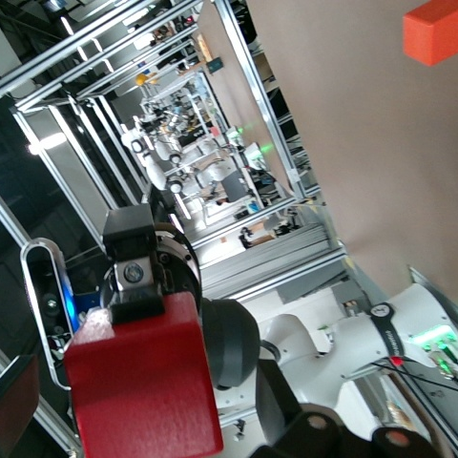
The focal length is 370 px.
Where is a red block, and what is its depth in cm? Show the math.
Pixel: (138, 374)
Edges: (71, 399), (208, 371)
Apparent size = sqrt((208 - 71)^2 + (399 - 371)^2) = 140 px
Physical size: about 5.5 cm
Depth = focal length * physical size / apparent size = 370 * 5.5 / 140 = 14.5 cm
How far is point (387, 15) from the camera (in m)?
0.537
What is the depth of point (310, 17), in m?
0.792
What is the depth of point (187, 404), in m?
0.145
